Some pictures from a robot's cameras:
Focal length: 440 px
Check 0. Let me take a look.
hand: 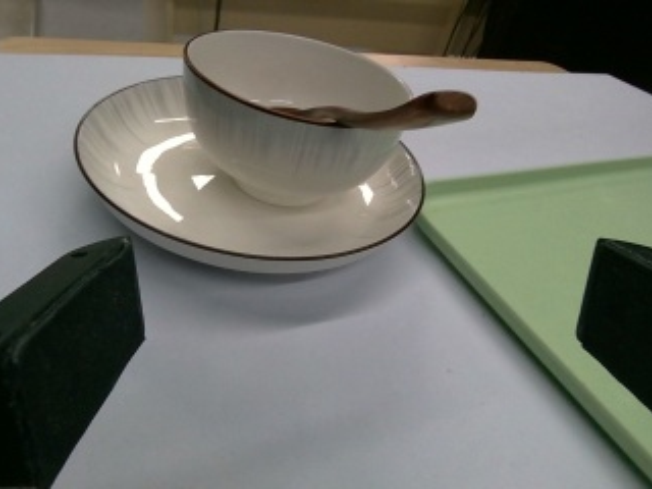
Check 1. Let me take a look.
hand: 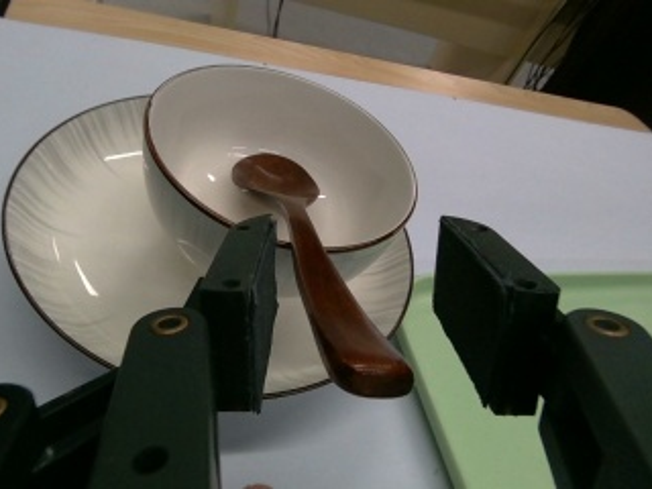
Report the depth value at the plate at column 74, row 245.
Looks like 19.3 cm.
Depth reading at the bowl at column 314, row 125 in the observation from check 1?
Close to 22.8 cm.
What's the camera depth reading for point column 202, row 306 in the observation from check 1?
Its depth is about 7.5 cm.
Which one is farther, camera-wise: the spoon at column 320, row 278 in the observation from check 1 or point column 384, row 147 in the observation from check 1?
That would be point column 384, row 147 in the observation from check 1.
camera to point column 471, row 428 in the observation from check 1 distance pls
20.7 cm from the camera.
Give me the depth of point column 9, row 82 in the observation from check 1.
26.3 cm.
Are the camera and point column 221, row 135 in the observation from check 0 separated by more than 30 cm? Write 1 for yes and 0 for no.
0
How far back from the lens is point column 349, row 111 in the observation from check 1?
Point column 349, row 111 in the observation from check 1 sits about 22.3 cm away.
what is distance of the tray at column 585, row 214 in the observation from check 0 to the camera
It's about 32.2 cm away.
